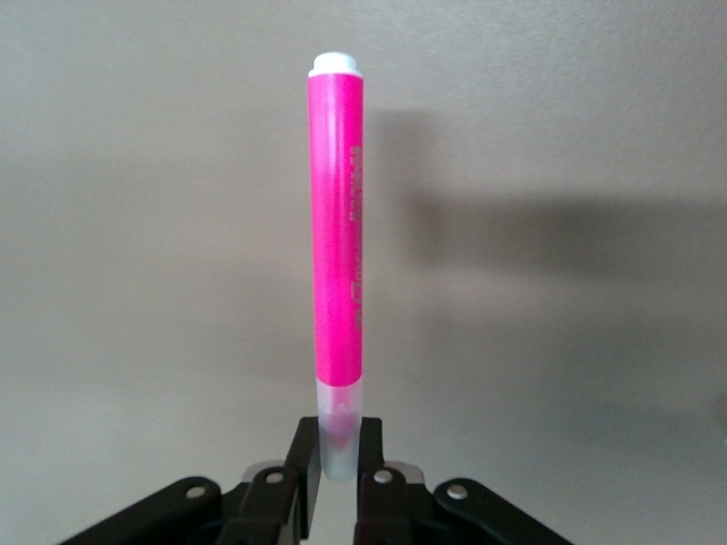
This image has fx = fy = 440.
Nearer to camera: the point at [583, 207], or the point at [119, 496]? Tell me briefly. Going with the point at [583, 207].
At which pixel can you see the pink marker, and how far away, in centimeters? [337, 239], 11.5 centimeters
